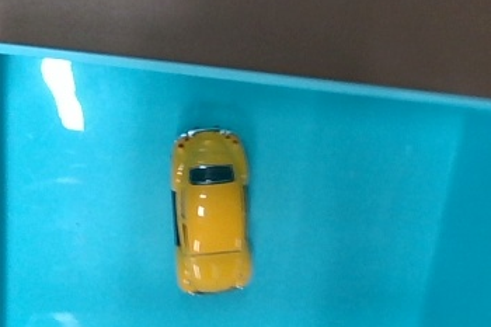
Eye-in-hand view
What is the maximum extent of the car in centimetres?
10.0
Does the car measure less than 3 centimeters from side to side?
no
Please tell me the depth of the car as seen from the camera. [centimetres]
31.5
